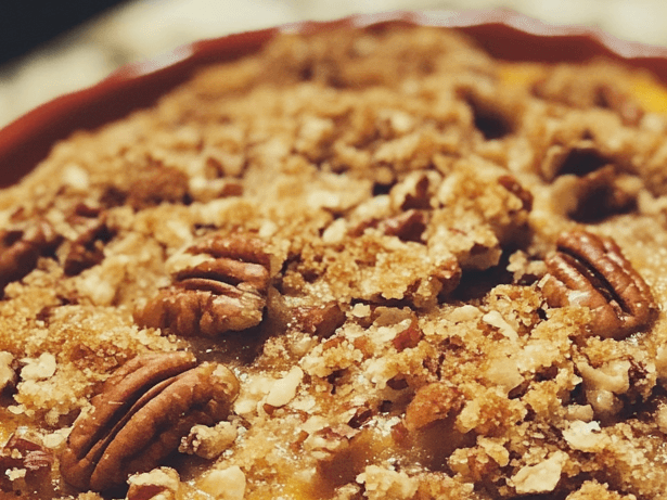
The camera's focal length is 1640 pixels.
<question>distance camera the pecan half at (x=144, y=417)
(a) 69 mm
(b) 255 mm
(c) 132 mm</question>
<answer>b</answer>
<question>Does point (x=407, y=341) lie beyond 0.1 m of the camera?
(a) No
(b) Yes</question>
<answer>b</answer>
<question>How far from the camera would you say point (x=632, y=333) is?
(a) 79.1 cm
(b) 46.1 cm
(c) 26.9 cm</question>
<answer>c</answer>
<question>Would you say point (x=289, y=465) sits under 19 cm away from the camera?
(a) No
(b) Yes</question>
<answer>a</answer>
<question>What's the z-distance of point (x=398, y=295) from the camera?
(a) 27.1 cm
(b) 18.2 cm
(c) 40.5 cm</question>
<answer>a</answer>
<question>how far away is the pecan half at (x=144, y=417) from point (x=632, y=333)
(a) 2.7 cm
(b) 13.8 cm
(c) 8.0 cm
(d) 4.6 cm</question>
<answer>c</answer>
